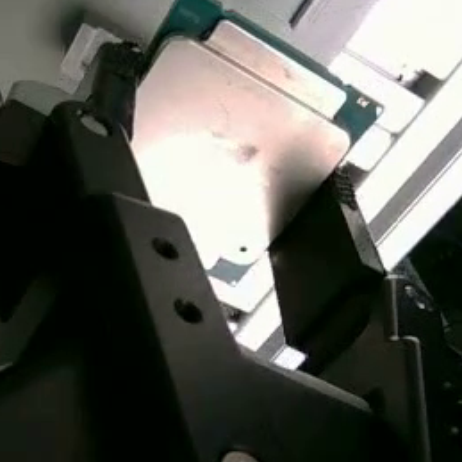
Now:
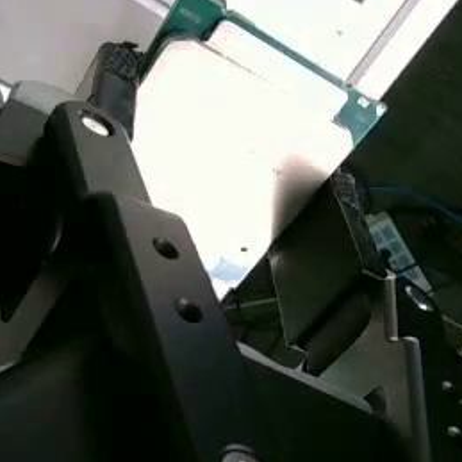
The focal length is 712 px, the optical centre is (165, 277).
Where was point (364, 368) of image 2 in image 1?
on the gripper
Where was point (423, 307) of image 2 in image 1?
on the gripper
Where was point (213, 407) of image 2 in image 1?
on the gripper
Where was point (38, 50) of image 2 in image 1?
out of view
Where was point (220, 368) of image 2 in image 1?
on the gripper
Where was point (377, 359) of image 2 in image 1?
on the gripper
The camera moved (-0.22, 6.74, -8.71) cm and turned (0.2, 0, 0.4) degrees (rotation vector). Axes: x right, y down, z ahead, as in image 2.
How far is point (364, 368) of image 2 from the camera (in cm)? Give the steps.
Match in image 1: it moves with the camera, so can't triangulate
Depth ≈ 11.6 cm
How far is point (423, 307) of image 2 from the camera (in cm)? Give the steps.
Match in image 1: it moves with the camera, so can't triangulate
Depth ≈ 12.4 cm
